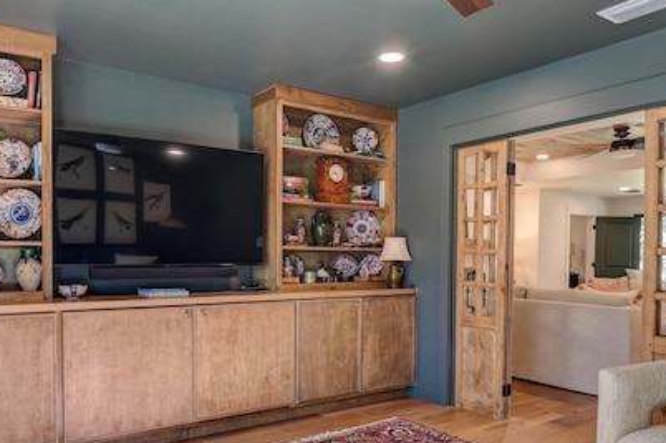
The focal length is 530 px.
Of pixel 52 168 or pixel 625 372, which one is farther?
pixel 52 168

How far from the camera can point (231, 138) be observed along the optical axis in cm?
410

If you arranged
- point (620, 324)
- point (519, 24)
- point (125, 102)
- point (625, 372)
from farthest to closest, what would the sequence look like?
point (620, 324) → point (125, 102) → point (519, 24) → point (625, 372)

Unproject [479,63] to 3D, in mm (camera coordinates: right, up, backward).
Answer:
(926, 993, -3591)

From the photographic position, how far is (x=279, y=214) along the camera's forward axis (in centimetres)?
393

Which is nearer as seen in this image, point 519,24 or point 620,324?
point 519,24

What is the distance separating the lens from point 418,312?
4.42m

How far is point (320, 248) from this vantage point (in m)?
4.15

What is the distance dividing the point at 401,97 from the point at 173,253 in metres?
2.14

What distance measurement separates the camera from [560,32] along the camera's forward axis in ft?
10.2

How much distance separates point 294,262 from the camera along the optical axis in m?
4.23

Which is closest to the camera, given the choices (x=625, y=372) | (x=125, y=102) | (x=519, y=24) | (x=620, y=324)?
(x=625, y=372)

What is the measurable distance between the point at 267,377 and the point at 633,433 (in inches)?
84.2

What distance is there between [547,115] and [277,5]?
1973mm

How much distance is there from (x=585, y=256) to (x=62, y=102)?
9.88m

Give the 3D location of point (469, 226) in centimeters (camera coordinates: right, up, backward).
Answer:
(104, -5, -421)

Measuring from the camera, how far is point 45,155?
2.96 meters

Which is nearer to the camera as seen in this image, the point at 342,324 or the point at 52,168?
the point at 52,168

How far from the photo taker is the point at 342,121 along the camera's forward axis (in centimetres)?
458

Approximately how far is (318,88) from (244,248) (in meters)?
1.31

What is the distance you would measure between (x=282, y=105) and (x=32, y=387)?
249 cm

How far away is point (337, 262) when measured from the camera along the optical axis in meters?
4.47

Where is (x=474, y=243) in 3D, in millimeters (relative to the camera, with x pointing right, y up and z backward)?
(1073, -178, -4159)
